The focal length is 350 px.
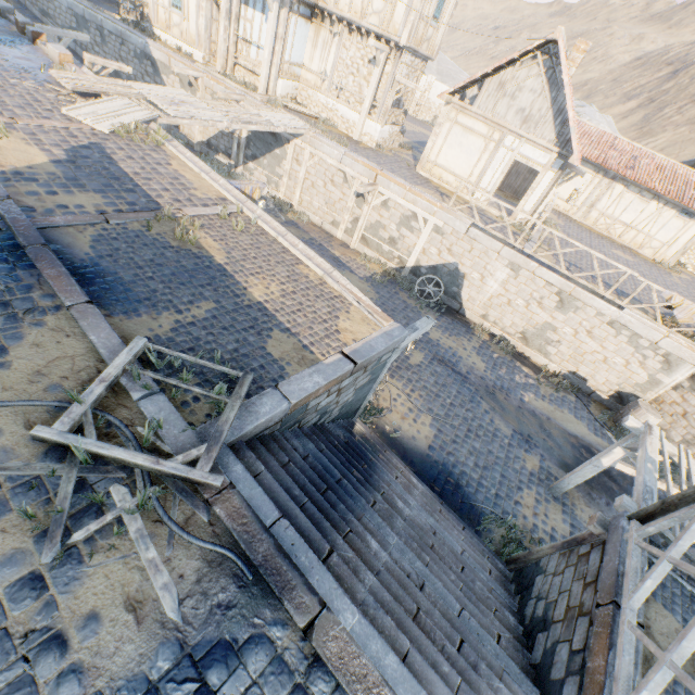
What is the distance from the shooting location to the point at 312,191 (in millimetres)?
16047

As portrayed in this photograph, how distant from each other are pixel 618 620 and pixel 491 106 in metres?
16.6

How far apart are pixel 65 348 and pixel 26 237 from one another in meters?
2.33

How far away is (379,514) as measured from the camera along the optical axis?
5.29 metres

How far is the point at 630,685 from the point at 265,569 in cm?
369

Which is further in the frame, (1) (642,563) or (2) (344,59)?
(2) (344,59)

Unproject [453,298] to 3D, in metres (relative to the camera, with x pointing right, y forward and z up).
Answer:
(4.54, 14.91, 2.12)

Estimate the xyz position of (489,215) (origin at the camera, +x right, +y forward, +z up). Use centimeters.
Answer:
(627, 1538, 584)

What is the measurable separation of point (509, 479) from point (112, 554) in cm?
919

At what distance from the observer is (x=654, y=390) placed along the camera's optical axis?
1262 cm

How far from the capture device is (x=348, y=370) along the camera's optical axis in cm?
553

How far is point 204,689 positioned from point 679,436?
15.9 metres

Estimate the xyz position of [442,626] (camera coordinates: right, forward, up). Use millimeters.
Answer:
(1098, 4016, -3219)

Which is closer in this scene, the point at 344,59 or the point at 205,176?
the point at 205,176

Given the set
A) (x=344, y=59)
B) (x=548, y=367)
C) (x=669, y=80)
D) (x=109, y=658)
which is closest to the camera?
(x=109, y=658)

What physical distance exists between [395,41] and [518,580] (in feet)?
62.4

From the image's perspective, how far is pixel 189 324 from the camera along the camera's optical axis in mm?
5066

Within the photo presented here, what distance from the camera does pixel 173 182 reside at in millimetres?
7867

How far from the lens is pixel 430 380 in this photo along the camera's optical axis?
11.2 m

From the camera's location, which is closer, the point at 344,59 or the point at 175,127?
the point at 344,59

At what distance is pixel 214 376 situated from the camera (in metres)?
4.57

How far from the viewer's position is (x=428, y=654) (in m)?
3.46

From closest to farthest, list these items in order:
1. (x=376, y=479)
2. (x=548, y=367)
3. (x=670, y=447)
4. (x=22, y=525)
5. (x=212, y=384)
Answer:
(x=22, y=525), (x=212, y=384), (x=376, y=479), (x=670, y=447), (x=548, y=367)
